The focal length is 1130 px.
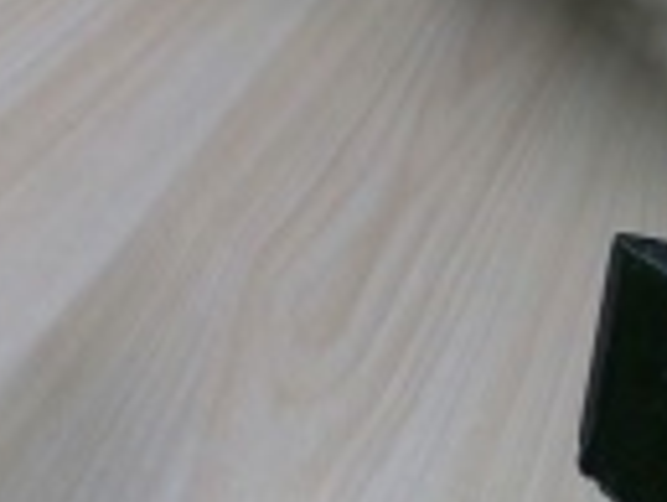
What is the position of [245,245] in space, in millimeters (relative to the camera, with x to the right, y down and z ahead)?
(-16, -1, 198)

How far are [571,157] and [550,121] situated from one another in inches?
0.42

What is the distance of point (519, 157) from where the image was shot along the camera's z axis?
27.2 centimetres

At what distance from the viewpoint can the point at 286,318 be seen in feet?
0.639

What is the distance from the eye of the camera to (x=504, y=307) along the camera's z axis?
0.236 m

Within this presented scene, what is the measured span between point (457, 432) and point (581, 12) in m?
0.169

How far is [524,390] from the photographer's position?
225 mm

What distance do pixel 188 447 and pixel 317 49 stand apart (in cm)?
10.9

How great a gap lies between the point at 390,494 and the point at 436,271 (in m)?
0.055

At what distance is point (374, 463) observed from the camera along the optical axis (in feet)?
0.621

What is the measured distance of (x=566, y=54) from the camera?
314 mm

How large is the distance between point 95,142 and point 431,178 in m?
0.083

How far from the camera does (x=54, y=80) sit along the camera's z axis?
191 millimetres

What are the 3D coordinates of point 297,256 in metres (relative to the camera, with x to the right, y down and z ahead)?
(-0.007, 0.001, 0.205)

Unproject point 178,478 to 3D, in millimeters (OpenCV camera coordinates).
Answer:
(-23, 33, 162)

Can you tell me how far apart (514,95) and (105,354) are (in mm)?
152

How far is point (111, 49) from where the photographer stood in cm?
20.4

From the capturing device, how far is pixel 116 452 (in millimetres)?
158
